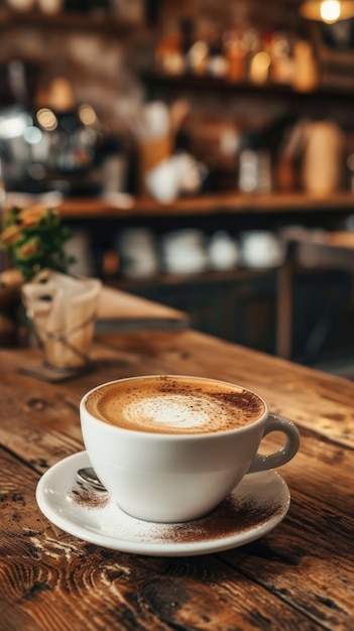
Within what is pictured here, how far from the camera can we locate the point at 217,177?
169 inches

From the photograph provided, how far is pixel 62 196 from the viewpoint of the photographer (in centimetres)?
349

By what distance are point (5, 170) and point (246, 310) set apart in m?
1.47

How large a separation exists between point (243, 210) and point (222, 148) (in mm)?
778

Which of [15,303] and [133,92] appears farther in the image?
[133,92]

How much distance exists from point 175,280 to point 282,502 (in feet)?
10.2

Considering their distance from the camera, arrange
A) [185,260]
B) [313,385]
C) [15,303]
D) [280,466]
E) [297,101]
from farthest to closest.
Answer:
[297,101] → [185,260] → [15,303] → [313,385] → [280,466]

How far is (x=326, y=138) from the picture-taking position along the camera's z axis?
14.7ft

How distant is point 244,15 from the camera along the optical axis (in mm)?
4559

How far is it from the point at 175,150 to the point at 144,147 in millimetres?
286

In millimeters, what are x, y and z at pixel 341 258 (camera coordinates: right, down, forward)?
(632, -219, 2861)

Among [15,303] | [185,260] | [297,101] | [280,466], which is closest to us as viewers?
[280,466]

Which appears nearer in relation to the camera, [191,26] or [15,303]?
[15,303]

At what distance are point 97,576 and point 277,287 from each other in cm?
359

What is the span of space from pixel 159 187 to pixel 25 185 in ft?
2.59

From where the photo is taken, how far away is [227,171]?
4461 millimetres

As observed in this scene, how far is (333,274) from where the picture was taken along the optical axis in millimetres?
4332

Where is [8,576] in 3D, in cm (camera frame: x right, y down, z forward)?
(-13, 20, 58)

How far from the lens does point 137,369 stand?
118 centimetres

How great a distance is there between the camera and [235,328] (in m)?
4.00

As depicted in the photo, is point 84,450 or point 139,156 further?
point 139,156

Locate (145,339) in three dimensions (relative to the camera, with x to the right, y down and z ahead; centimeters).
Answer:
(-6, 4, 140)

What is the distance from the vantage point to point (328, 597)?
21.7 inches
